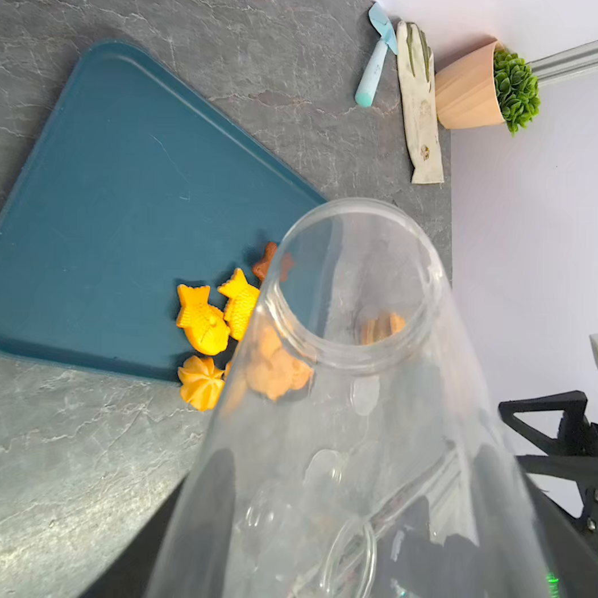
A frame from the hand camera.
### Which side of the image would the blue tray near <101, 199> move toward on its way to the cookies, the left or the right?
right

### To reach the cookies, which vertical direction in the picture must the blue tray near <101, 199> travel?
down

